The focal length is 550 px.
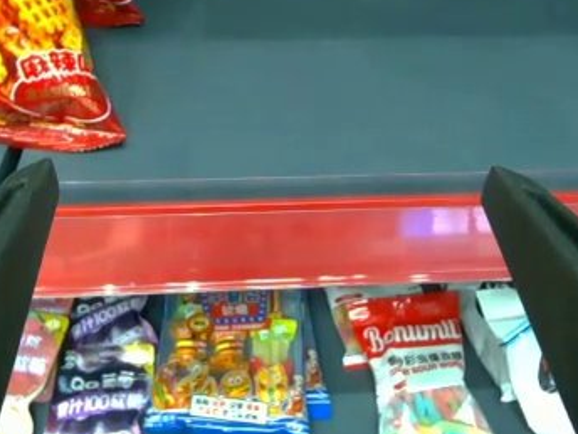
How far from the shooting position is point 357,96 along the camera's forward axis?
0.299 meters

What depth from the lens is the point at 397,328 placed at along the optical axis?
0.635 meters

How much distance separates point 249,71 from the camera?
31.2cm

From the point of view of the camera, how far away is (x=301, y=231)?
0.767 feet

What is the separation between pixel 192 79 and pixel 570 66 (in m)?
0.218

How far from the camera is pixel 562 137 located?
0.283m

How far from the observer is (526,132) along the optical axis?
0.935 feet

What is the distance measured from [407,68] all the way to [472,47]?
0.049 m

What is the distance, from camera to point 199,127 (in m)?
0.274

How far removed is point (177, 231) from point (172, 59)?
135 mm

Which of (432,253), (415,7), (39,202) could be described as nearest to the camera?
(39,202)

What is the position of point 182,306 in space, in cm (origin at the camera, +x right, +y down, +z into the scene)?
(-12.5, 10.5, 63.6)

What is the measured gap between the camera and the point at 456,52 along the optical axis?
1.102ft

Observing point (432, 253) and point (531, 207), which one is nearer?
point (531, 207)

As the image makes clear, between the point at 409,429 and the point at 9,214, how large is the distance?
546mm

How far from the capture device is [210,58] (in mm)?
320

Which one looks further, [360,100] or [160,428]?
[160,428]

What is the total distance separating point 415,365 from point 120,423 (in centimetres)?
31.9

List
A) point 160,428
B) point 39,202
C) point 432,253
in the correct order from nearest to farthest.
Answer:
point 39,202, point 432,253, point 160,428

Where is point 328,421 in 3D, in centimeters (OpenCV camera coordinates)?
(4.0, 21.3, 58.3)

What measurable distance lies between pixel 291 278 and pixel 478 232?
82 millimetres

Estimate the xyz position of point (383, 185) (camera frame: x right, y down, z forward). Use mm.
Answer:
(42, -14, 254)

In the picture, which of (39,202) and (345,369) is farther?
(345,369)
